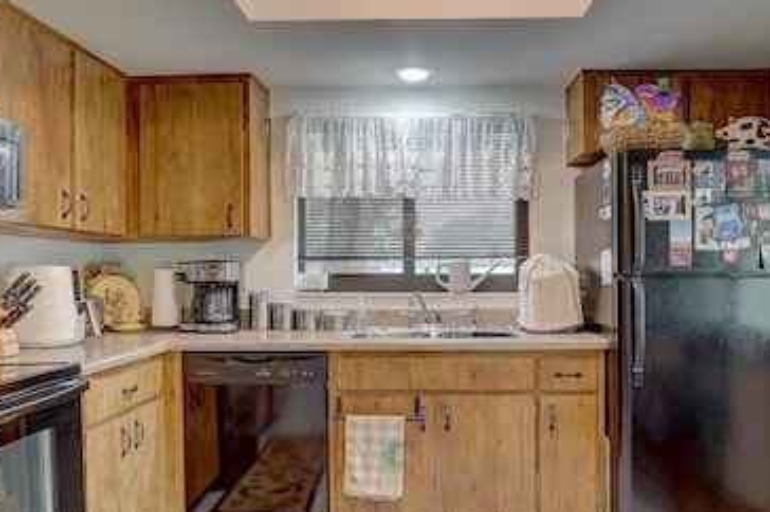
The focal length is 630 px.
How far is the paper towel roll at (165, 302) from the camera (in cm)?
315.8
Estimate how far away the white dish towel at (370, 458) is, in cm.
264.1
